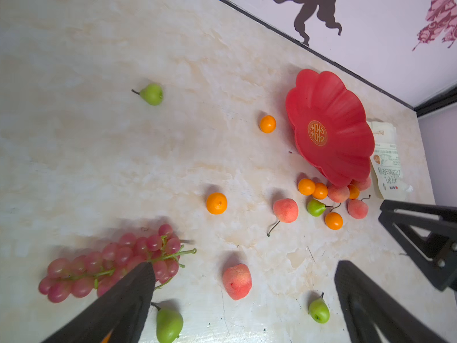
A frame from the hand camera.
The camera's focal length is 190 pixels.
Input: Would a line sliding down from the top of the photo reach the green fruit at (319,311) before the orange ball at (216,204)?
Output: no
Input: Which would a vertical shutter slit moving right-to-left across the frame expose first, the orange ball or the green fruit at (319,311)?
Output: the green fruit
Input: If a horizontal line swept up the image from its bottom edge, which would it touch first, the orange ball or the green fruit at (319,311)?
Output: the green fruit
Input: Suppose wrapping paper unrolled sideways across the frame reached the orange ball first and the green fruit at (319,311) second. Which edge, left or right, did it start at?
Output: left
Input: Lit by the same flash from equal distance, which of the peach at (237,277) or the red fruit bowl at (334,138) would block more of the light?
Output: the red fruit bowl
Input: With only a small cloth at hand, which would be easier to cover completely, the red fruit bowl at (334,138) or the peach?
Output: the peach
